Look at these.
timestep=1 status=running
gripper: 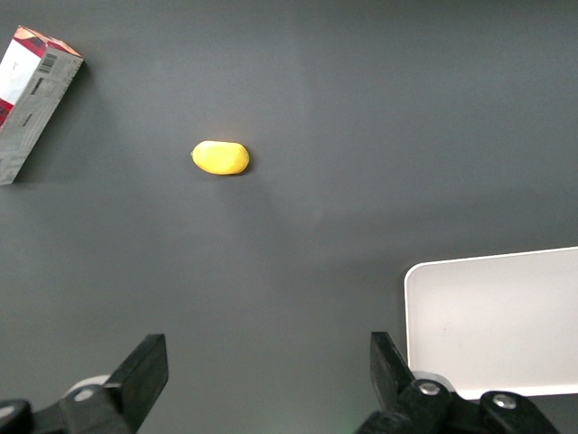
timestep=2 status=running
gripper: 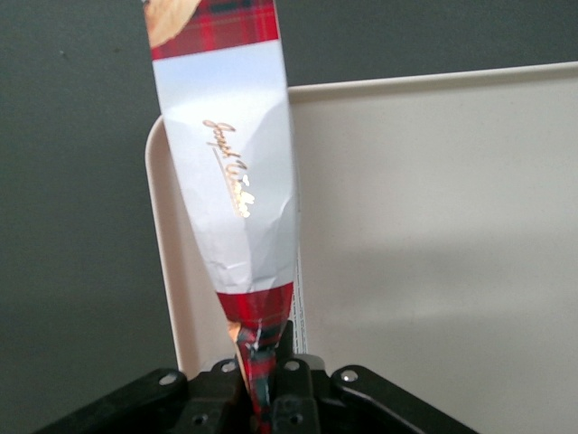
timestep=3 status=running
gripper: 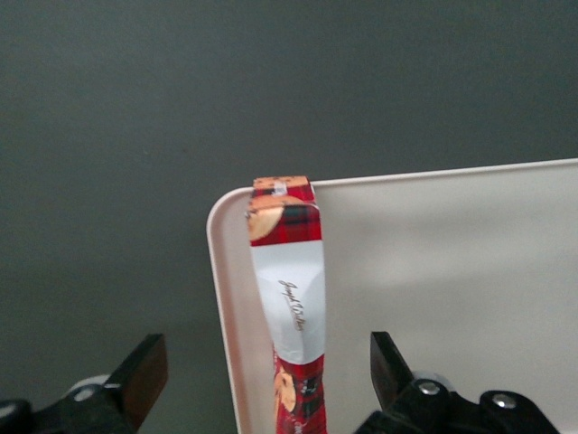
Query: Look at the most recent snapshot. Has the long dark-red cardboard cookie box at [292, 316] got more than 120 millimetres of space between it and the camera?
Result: Yes
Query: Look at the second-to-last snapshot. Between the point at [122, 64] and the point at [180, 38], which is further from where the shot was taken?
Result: The point at [122, 64]
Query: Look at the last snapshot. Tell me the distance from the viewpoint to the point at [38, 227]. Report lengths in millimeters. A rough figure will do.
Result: About 264 millimetres
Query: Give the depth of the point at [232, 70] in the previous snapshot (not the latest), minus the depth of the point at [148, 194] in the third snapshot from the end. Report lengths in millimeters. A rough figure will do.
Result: -471 millimetres
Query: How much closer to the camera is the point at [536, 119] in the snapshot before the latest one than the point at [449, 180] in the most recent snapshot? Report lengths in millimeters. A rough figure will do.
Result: 52 millimetres
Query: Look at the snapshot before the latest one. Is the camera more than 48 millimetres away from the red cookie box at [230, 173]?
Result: Yes
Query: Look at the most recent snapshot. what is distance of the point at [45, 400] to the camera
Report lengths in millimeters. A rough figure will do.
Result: About 297 millimetres
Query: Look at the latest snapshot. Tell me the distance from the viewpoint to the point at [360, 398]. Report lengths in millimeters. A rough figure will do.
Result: About 301 millimetres
